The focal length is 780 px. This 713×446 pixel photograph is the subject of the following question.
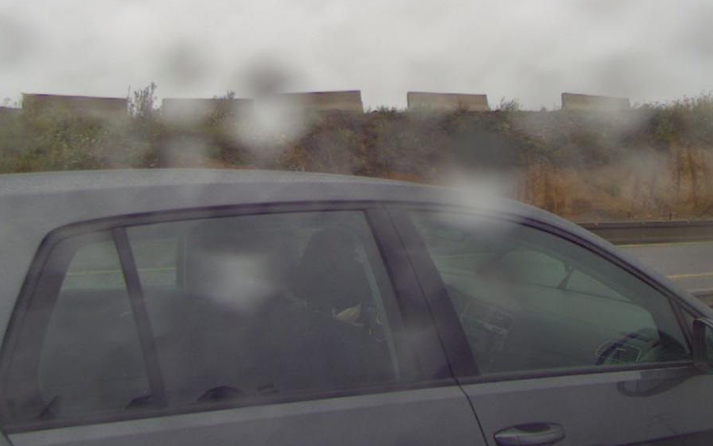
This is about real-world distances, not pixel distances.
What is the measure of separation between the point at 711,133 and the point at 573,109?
5802 millimetres

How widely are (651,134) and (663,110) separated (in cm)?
149

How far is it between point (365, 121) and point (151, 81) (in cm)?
824

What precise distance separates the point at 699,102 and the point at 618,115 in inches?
200

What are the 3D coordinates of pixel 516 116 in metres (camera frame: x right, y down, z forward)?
(6.10, -3.93, 30.24)

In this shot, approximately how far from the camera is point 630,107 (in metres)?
31.3

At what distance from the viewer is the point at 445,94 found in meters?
31.7

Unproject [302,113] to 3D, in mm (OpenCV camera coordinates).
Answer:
(-1910, -3648, 27216)

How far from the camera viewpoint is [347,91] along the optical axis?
98.0 ft

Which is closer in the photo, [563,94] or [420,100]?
[420,100]

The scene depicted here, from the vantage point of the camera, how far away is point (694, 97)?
3321 centimetres

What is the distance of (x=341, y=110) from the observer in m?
28.5

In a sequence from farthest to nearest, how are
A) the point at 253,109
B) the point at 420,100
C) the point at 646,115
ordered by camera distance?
the point at 646,115 → the point at 420,100 → the point at 253,109

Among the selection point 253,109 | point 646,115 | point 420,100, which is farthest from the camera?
point 646,115

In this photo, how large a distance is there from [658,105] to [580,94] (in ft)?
10.4

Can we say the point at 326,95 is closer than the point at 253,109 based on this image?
No

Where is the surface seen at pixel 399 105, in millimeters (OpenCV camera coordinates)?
(1605, -4221, 29270)

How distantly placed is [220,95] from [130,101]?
13.4 ft

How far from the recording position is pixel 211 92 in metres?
26.3

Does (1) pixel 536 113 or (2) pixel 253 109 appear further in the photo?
(1) pixel 536 113

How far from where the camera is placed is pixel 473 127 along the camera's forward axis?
28831mm

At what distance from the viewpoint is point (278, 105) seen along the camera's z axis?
27582 millimetres

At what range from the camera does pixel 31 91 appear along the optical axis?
81.5 ft
